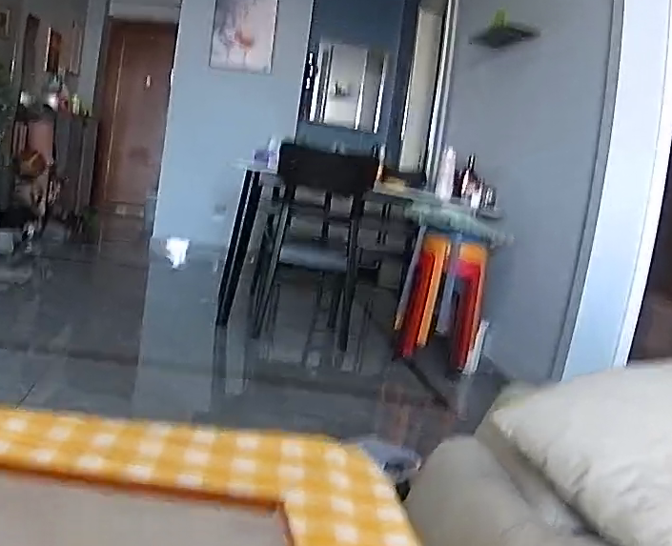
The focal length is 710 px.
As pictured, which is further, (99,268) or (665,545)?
(99,268)

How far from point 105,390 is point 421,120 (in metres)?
3.496

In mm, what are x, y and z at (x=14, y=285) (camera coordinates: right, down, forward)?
(-1571, 27, 3286)

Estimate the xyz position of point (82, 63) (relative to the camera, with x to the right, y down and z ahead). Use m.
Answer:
(-2.011, -1.822, 5.555)

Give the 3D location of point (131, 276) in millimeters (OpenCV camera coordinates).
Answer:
(-1138, 8, 3896)

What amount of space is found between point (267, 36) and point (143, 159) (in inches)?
59.24

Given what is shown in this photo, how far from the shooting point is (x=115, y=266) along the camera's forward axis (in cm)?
415.4

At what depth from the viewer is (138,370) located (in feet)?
7.843

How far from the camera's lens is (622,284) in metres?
2.439

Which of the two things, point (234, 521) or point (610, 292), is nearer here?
point (234, 521)

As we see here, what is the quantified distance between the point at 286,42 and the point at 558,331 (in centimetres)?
320.3

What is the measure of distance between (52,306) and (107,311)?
0.250 meters

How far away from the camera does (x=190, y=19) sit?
4.867m

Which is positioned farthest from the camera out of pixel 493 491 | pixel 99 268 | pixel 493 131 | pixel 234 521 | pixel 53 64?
pixel 53 64

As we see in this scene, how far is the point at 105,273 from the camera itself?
3.940 metres

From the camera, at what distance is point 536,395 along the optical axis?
935mm

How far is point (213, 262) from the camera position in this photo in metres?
4.731

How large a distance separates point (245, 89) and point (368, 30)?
1.076 meters

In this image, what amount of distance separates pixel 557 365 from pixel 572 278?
1.044 ft

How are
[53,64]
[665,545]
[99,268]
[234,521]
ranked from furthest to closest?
[53,64] > [99,268] > [665,545] > [234,521]

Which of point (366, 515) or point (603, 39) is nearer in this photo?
point (366, 515)

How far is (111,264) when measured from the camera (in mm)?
4128

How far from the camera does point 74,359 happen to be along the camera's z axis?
2376 millimetres
